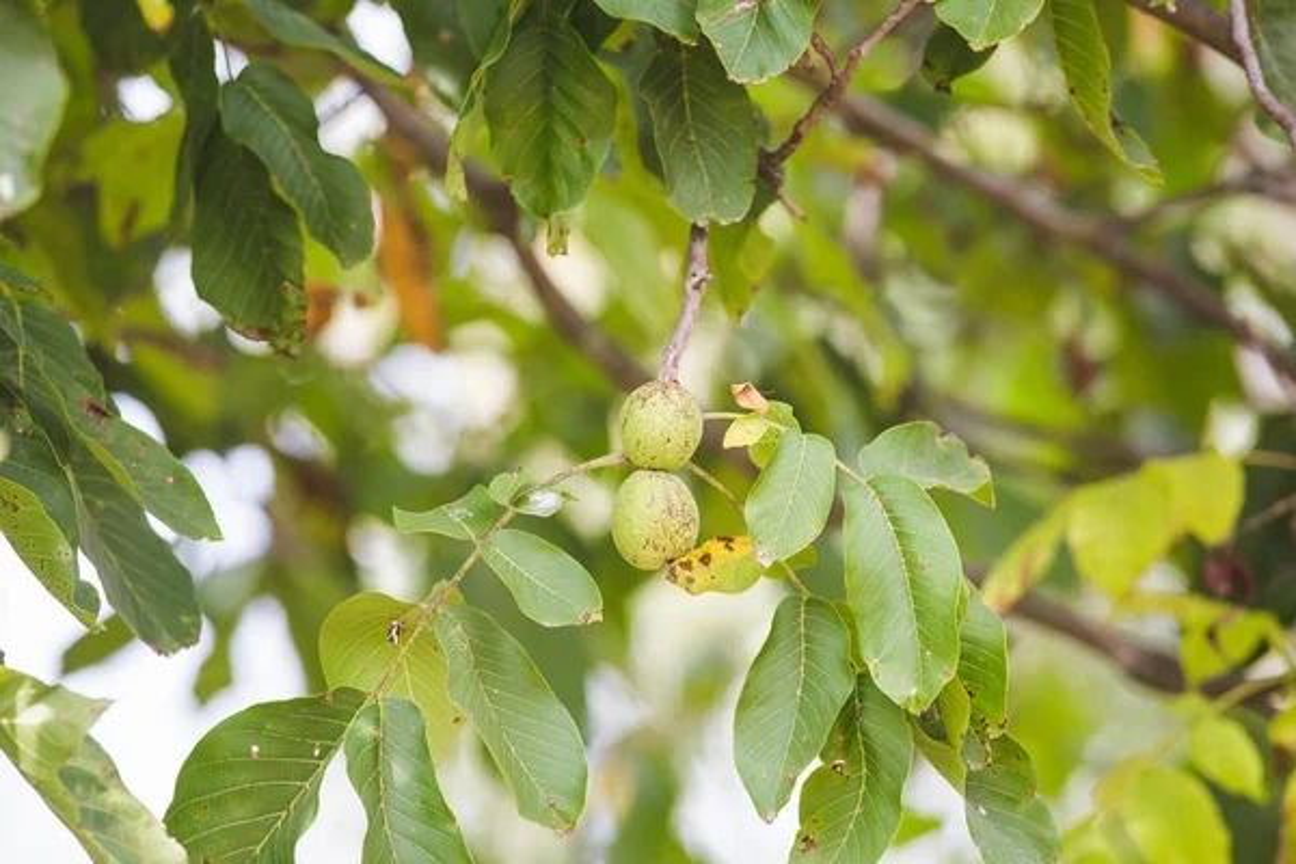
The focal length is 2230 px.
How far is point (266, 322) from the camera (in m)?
1.34
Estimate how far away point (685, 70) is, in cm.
120.7
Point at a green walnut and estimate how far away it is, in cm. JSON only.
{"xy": [653, 519], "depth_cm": 105.3}
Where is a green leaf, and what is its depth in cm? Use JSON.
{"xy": [903, 588], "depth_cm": 106.0}
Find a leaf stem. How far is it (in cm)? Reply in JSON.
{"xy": [474, 556], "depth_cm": 108.1}
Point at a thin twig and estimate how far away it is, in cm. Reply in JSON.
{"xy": [690, 303], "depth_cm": 111.4}
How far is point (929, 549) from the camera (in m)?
1.06
